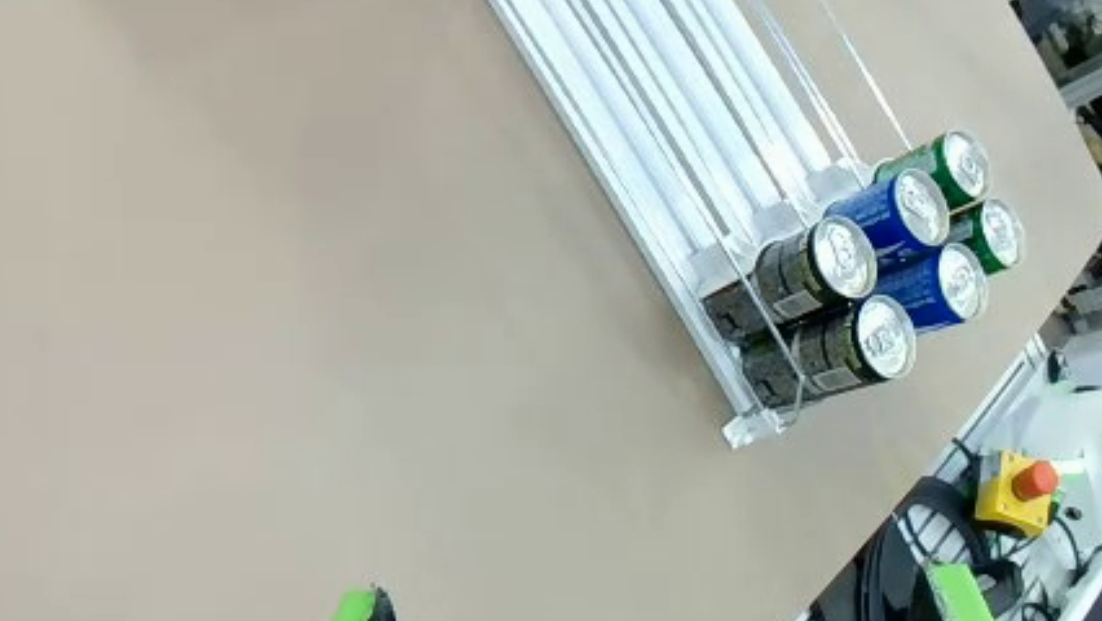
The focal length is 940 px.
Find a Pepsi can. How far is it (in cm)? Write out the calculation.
Position in the image: (901, 213)
Opposite edges: (875, 182), (912, 256)
Span in the image = sqrt((912 - 875)^2 + (256 - 182)^2) = 83 px
True span ≈ 5.3 cm
Depth = focal length * true span / span in the image = 940 * 5.3 / 83 = 60.0 cm
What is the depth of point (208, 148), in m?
0.49
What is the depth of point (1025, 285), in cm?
86.9
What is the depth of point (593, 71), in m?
0.64
